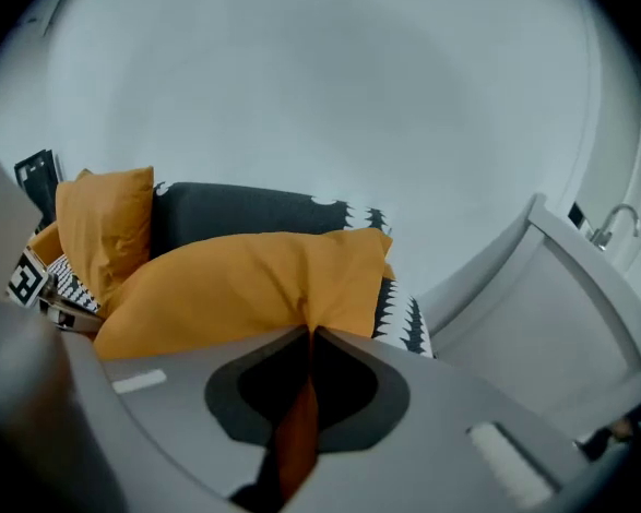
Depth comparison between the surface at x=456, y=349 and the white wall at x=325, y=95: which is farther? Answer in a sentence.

The surface at x=456, y=349 is further away.

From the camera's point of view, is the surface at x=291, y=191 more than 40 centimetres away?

No

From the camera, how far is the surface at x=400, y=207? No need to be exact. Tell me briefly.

30 centimetres or so.

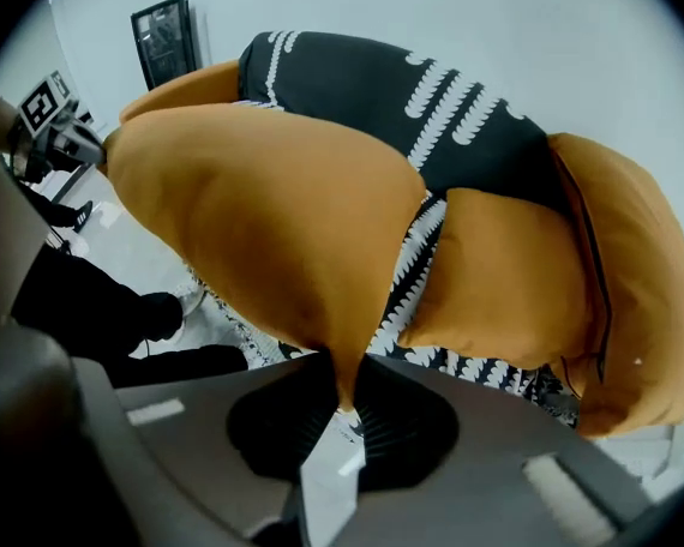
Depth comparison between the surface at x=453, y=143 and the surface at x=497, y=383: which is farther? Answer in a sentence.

The surface at x=453, y=143 is further away.

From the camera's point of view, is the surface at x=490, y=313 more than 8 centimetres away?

Yes

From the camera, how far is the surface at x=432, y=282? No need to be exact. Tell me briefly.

25 centimetres or so.

